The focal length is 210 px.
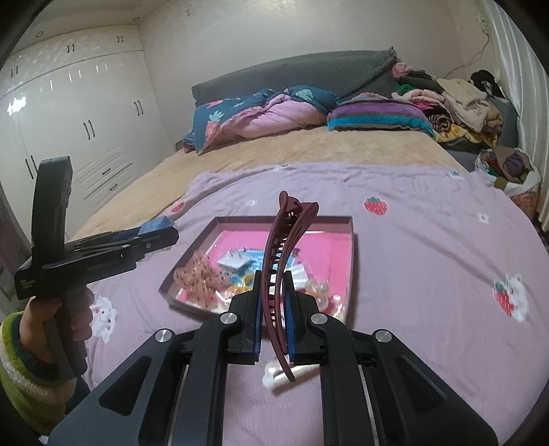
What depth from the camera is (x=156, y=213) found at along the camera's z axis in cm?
70.7

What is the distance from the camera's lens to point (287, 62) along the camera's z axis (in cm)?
160.2

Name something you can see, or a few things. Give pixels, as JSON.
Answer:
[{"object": "long dark red hair clip", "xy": [281, 254]}]

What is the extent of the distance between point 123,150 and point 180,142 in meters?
0.75

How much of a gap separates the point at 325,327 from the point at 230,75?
2.44 m

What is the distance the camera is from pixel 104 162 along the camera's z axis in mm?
1700

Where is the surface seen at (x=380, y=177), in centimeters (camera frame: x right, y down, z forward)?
(30.6, -13.6, 53.2)

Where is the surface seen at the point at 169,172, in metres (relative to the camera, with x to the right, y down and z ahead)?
(-0.646, -0.329, 1.177)

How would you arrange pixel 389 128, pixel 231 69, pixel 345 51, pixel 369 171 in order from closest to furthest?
pixel 369 171
pixel 389 128
pixel 345 51
pixel 231 69

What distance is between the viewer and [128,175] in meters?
2.03

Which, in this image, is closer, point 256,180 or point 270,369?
point 270,369

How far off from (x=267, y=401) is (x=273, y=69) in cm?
228.1

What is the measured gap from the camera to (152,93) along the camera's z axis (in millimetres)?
2136

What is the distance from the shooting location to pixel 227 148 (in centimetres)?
127.2

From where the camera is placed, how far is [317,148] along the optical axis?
2.798 feet

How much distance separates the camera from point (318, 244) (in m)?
0.39

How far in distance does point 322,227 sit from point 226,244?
205 millimetres

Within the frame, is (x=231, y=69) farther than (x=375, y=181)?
Yes
